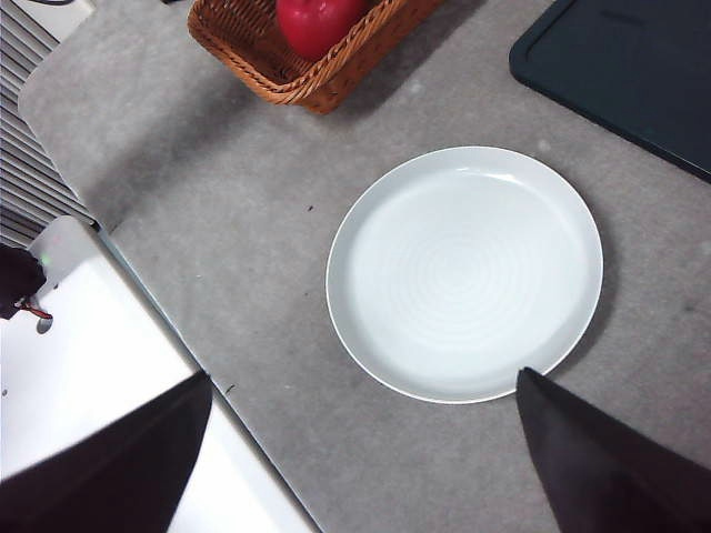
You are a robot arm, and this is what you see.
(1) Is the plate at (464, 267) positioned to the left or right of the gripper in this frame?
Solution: right
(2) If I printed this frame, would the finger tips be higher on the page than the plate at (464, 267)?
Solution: no
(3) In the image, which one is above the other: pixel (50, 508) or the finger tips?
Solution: the finger tips
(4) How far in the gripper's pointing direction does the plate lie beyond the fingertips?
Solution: 22.2 cm
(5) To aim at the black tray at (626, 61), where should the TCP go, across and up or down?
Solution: 18.9 cm to the right / 7.8 cm up
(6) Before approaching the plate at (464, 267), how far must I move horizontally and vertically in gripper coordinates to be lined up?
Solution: 7.0 cm to the right / 5.6 cm down
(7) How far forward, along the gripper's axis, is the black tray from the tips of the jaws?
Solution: 28.8 cm
